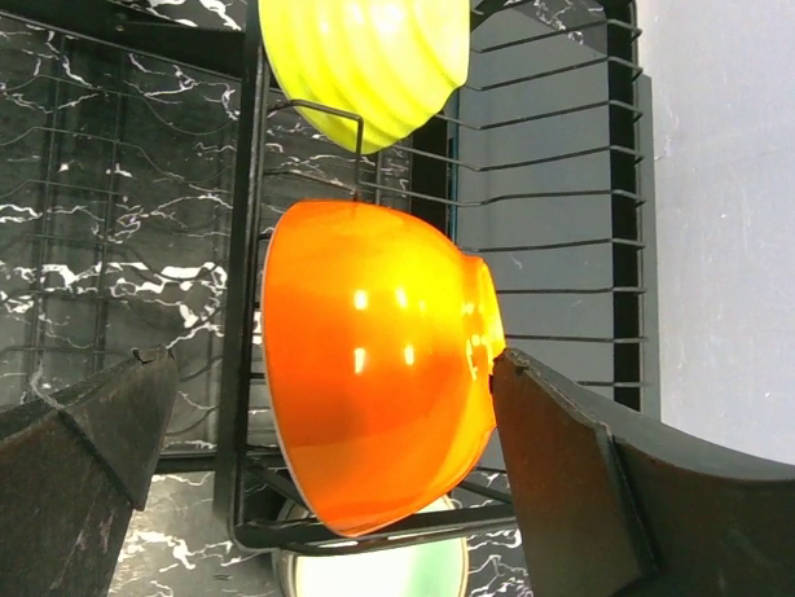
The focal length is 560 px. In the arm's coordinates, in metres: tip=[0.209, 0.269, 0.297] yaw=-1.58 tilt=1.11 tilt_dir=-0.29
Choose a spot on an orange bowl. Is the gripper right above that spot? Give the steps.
Orange bowl: at (383, 325)
Where the gripper would land: (324, 358)
Offset right in the picture: about 0.015 m
Offset up in the picture: about 0.009 m
Picture right, in the arm's axes = (cos(yaw), sin(yaw)) = (cos(-1.58), sin(-1.58)) = (-0.009, -1.000)
Picture up, in the arm's axes = (-sin(yaw), cos(yaw)) = (1.000, -0.009)
Move = offset right * picture right + offset up * picture up = 0.015 * (-0.009, -1.000) + 0.009 * (1.000, -0.009) = (0.009, -0.015) m
Target = tip + move = (0.209, 0.269) + (0.009, -0.015) = (0.218, 0.254) m
Length of the move = sqrt(0.009^2 + (-0.015)^2) = 0.017 m
Lined up (within 0.02 m)? 0.017 < 0.02, so yes
